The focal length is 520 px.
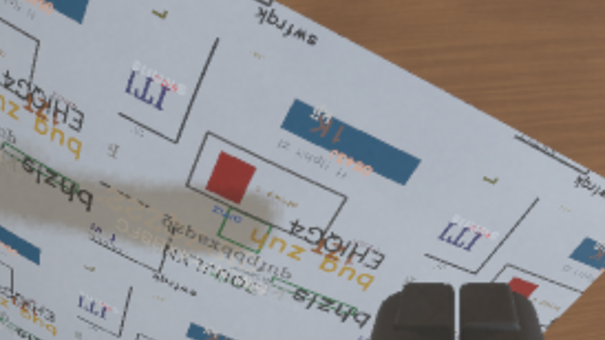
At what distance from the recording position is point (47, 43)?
4.99 inches

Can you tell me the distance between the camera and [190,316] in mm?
174

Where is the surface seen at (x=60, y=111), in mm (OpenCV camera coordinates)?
(-69, -14, 137)

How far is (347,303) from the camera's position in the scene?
0.527ft

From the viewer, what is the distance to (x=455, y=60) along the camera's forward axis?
0.377 feet

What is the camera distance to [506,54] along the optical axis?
0.11 meters

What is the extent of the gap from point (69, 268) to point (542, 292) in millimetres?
158

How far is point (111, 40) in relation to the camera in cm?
12.4

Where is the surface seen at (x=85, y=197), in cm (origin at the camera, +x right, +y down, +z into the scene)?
(-6.7, 0.9, 15.2)

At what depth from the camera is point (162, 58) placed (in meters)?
0.12

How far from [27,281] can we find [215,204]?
0.307ft

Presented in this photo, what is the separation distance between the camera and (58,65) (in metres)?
0.13

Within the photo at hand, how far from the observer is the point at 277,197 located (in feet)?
0.47

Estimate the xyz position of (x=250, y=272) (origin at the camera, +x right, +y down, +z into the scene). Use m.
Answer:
(-0.017, 0.031, 0.158)
